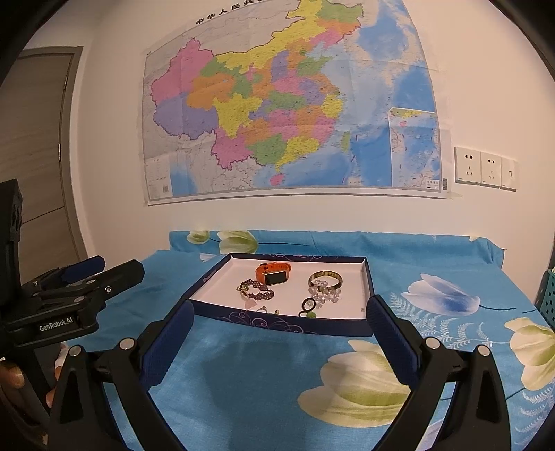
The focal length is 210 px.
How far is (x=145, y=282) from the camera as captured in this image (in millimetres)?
415

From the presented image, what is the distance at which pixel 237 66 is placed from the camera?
42.1 centimetres

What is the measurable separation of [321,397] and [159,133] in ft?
2.553

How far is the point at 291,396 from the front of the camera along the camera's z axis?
0.585ft

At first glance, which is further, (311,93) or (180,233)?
(180,233)

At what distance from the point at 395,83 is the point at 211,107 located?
478 mm

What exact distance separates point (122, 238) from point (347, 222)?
94.6cm

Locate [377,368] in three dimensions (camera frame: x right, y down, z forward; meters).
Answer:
(0.113, 0.147, 0.192)

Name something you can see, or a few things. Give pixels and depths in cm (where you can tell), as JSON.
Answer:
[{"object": "clear bead bracelet", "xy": [324, 295]}, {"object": "green-brown bangle", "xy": [325, 278]}, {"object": "green pendant", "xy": [312, 315]}, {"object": "purple beaded bracelet", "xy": [256, 290]}, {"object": "orange smartwatch", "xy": [273, 273], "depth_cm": 38.5}, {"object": "door", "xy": [38, 139]}]

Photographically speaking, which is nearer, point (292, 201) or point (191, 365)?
point (191, 365)

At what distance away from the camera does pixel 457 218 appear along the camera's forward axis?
0.397m

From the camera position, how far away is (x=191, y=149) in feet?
1.794

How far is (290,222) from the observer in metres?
0.537

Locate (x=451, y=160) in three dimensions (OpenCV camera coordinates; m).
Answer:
(0.412, -0.189, 0.359)

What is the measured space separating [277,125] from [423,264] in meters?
0.466

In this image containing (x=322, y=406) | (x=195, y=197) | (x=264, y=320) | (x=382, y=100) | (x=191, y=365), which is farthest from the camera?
(x=195, y=197)

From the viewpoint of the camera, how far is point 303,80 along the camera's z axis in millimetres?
399

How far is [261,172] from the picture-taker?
515mm
